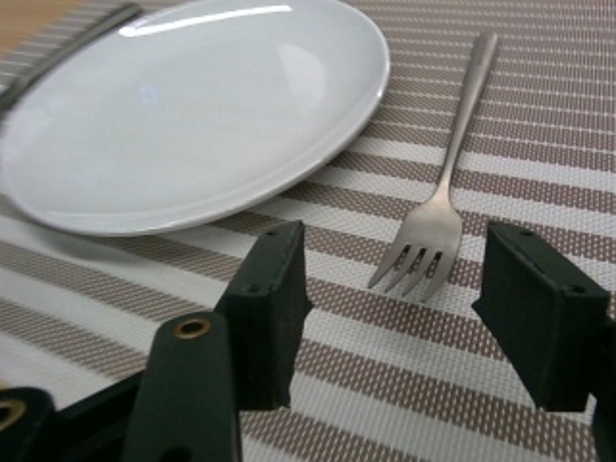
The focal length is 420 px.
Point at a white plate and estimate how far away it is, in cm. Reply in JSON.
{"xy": [203, 108], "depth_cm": 22.7}
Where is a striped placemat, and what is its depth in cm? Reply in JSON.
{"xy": [586, 166], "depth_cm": 17.1}
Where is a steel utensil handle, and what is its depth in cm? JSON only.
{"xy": [484, 52], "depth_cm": 21.7}
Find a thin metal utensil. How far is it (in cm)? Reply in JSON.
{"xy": [424, 247], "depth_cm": 14.8}
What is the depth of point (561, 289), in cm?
6.9
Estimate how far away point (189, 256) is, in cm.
16.9
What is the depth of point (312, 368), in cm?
13.5
